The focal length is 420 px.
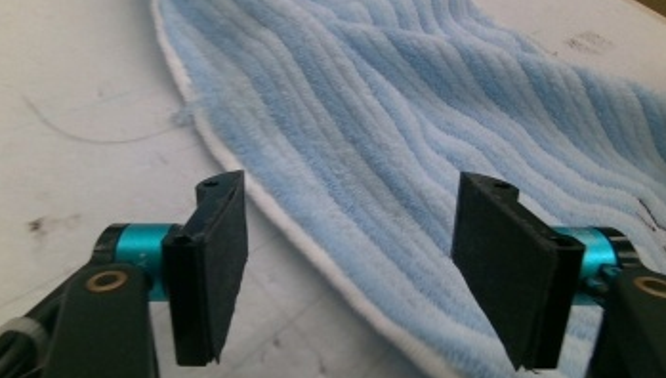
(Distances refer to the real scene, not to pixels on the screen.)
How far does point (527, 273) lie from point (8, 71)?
17.7cm

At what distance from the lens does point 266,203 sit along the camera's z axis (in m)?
0.130

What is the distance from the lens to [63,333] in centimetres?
5.4

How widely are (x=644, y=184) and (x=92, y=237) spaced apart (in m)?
0.231

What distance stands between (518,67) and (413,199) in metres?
0.099

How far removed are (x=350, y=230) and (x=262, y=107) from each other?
6.3 cm

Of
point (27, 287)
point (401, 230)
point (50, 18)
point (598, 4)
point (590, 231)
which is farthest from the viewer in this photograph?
point (598, 4)

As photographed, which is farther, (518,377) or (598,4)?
(598,4)

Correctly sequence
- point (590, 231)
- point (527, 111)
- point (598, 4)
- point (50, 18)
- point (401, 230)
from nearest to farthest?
point (590, 231), point (401, 230), point (50, 18), point (527, 111), point (598, 4)

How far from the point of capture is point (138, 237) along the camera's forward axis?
7.5 cm

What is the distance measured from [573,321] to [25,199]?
16.8cm

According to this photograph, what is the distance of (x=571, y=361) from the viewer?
0.373ft

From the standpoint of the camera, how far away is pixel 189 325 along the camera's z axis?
70 millimetres

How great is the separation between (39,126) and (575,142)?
22.8cm

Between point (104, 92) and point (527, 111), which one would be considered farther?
point (527, 111)

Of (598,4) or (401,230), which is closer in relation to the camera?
(401,230)

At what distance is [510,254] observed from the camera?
0.082m

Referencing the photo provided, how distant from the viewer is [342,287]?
126 millimetres

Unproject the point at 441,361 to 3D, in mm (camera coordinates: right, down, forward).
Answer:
(31, 49, 119)

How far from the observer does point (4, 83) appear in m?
0.140

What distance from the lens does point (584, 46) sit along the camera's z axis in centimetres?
30.0

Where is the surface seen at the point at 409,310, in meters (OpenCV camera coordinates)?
(0.023, 0.036, 0.125)

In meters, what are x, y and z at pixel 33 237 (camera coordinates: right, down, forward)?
(-0.084, 0.014, 0.111)
